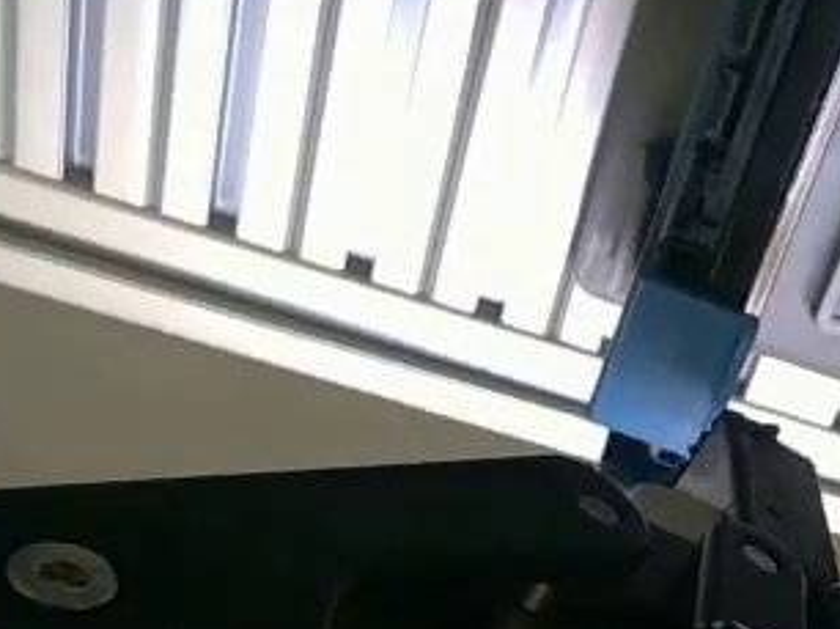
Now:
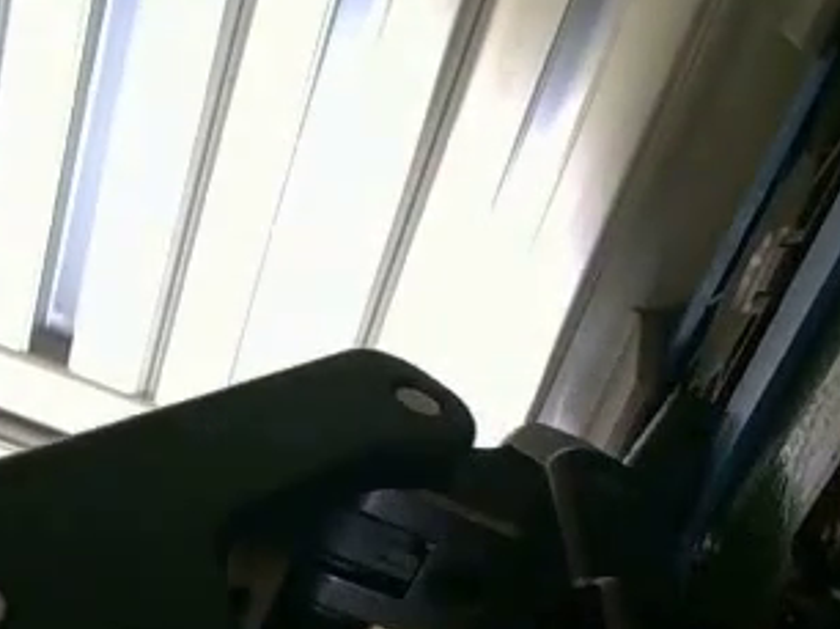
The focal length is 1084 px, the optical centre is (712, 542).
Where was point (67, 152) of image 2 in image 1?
[226, 70]
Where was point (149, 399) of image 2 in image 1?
[293, 257]
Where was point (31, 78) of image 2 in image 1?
[198, 18]
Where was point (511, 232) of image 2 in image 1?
[545, 95]
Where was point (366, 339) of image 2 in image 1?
[447, 191]
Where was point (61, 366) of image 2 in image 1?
[230, 237]
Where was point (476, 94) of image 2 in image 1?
out of view
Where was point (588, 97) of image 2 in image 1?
out of view
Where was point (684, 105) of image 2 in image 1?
out of view
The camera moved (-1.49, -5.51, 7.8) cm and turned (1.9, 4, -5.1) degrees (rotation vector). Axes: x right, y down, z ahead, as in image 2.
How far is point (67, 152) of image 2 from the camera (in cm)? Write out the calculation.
Same point in image 1: (226, 70)
Lens distortion: small
With the camera's turn undone = (226, 70) rotated by (-1.9, -4, 5.1) degrees = (184, 52)
Parallax in x = 184 - 67 = 117 px
Pixels from centre = 184 - 712 = -528 px
Depth = (focal length · move right - pixels from centre · move ahead) / parallax = (1084 · (-1.49) - (-528) · 7.8) / 117 = (-1615.16 - (-4118.4)) / 117 = 2503.24 / 117 = 21.4 cm
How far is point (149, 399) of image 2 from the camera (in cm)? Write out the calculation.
Same point in image 1: (293, 257)
Lens distortion: small
With the camera's turn undone = (293, 257) rotated by (-1.9, -4, 5.1) degrees = (234, 247)
Parallax in y = 247 - 399 = -152 px
Pixels from centre = 247 - 542 = -295 px
Depth = (focal length · move down - pixels from centre · move ahead) / parallax = (1084 · (-5.51) - (-295) · 7.8) / (-152) = (-5972.84 - (-2301)) / (-152) = -3671.84 / (-152) = 24.2 cm
